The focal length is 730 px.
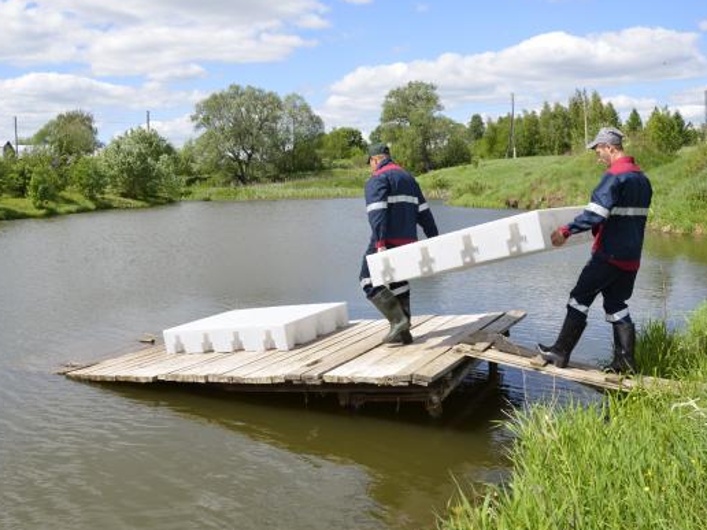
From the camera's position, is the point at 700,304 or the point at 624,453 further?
the point at 700,304

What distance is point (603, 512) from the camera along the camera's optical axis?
3.90m

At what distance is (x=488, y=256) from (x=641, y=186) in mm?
1499

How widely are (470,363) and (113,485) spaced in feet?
12.9

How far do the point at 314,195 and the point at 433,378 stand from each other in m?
61.7

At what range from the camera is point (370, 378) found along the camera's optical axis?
7139 millimetres

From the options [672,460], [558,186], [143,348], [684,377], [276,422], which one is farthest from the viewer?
[558,186]

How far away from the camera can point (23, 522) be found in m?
5.89

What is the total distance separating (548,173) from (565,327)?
37.5m

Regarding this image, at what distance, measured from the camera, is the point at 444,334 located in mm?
8691

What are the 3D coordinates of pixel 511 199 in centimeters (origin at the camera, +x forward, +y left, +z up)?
(4199, -912, 379)

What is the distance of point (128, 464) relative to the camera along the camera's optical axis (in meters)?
6.94

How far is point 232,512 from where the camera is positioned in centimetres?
586

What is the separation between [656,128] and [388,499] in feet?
200

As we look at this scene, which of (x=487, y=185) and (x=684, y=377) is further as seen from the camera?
(x=487, y=185)

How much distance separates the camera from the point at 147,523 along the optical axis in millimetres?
5752

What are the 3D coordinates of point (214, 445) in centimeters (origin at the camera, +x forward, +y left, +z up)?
(731, 138, -180)

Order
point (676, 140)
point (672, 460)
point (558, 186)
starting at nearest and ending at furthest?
1. point (672, 460)
2. point (558, 186)
3. point (676, 140)

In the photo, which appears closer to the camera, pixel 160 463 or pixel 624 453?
pixel 624 453

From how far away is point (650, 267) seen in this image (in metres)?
17.5

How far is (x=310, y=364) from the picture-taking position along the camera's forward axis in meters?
7.96

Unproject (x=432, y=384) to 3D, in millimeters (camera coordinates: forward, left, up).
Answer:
(7407, -800, -1210)

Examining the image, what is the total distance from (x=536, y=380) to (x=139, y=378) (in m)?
4.82
